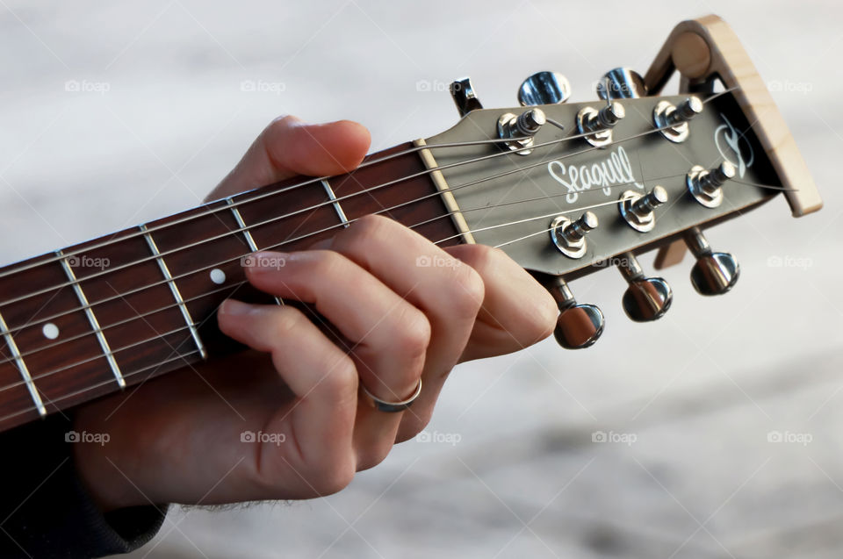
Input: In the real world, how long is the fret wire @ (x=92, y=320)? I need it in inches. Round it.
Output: Approximately 2 inches
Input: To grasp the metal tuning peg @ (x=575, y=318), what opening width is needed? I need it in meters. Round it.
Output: Approximately 0.02 meters
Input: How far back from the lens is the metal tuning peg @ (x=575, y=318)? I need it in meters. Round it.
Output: Approximately 0.38 meters
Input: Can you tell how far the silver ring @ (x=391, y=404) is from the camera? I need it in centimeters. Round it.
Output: Approximately 36 centimeters
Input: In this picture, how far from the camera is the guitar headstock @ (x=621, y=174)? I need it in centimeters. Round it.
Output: Approximately 40 centimeters
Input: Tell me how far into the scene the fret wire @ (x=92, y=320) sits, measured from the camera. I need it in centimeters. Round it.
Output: Approximately 34 centimeters
